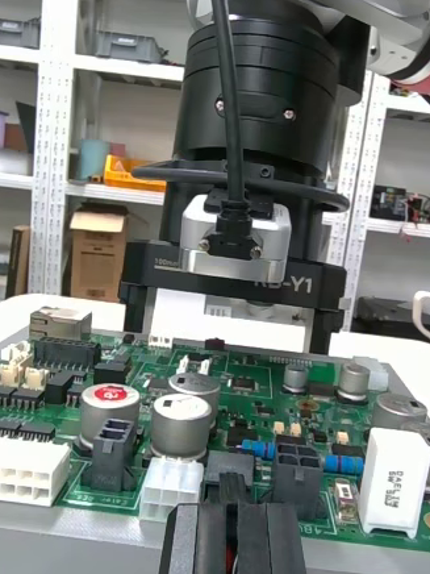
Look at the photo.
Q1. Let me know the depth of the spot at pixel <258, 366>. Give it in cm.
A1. Approximately 26.6 centimeters.

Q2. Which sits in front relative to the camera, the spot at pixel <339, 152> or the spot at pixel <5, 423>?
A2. The spot at pixel <5, 423> is the nearer one.

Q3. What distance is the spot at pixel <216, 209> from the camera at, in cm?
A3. About 19.9 centimeters.

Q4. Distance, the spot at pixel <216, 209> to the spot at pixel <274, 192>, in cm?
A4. 5.3 centimeters or so.

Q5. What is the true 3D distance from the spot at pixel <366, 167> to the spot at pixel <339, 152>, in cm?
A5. I get 14.3 centimeters.

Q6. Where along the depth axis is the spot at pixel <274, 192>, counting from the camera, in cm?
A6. The spot at pixel <274, 192> sits about 24.2 centimeters away.

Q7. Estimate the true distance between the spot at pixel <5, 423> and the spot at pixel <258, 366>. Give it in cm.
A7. It's about 12.8 centimeters.

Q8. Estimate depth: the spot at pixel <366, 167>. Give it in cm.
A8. 234.6 centimeters from the camera.

